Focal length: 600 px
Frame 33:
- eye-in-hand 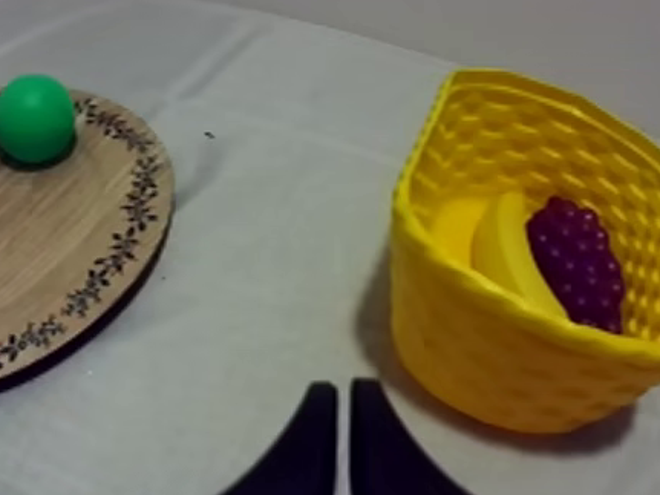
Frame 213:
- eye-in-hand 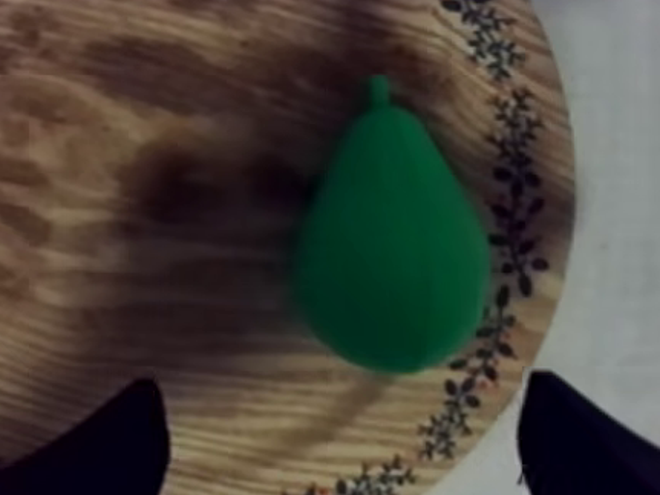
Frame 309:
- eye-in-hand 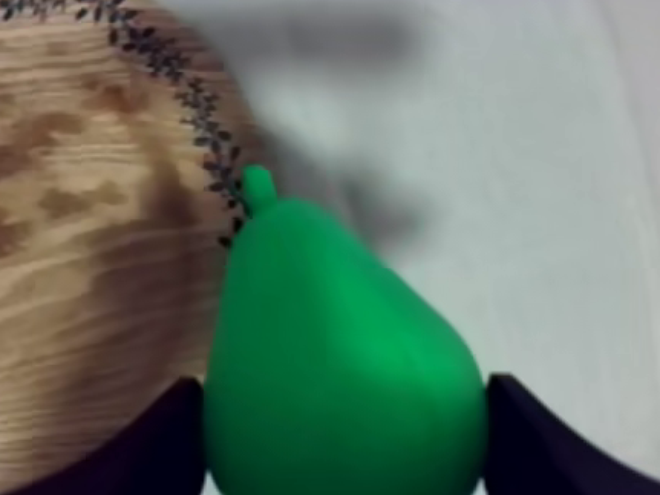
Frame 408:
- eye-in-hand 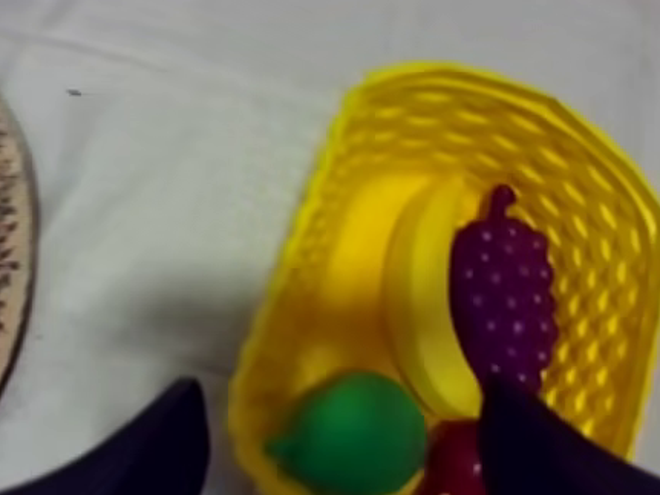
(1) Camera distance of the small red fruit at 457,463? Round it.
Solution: Approximately 11 in.
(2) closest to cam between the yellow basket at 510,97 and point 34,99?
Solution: The yellow basket at 510,97.
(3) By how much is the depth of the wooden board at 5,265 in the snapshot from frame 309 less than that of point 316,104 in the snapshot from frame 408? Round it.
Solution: 3 in.
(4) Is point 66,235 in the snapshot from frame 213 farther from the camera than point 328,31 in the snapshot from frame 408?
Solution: No.
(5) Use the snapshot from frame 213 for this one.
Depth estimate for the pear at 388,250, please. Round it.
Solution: Approximately 7 in.
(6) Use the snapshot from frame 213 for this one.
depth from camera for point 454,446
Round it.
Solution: Approximately 9 in.
